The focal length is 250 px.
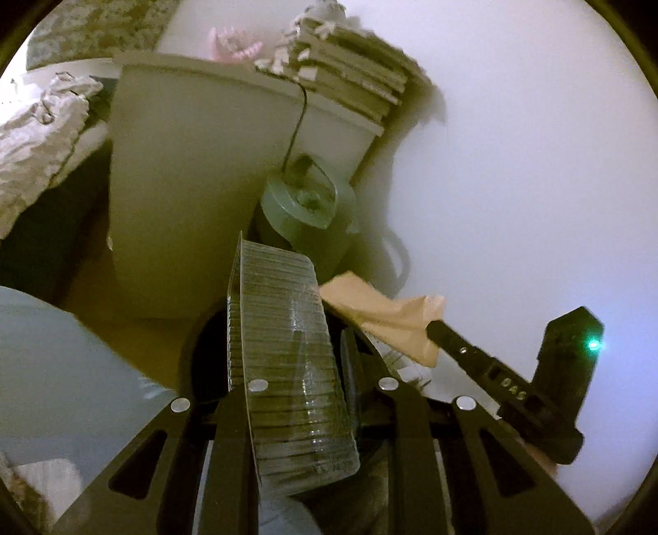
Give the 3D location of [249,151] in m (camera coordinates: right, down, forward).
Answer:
(-0.150, -0.250, 0.452)

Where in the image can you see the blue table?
(62,371)

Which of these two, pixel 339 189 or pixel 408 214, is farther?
pixel 408 214

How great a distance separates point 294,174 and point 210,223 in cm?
22.6

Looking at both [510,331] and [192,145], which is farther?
[192,145]

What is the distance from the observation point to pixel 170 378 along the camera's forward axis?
622 millimetres

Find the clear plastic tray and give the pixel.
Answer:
[288, 371]

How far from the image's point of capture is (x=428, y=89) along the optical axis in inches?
17.33

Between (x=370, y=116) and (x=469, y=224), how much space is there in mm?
331

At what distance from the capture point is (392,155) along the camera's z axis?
53.9 centimetres

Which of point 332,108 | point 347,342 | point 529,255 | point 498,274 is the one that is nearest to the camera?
point 347,342

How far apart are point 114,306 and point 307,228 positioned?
2.508 feet

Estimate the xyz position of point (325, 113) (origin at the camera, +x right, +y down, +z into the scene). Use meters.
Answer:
(0.004, -0.336, 0.448)

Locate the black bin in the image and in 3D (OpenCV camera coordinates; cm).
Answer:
(198, 350), at (-13.7, 8.1, 24.5)

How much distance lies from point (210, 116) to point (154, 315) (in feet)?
2.049

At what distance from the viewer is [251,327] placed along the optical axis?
100 mm

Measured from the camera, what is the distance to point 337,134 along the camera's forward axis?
1.626 feet

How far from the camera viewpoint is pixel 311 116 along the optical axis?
44.2cm

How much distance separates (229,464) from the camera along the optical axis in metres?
0.044

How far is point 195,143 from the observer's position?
1.295 ft
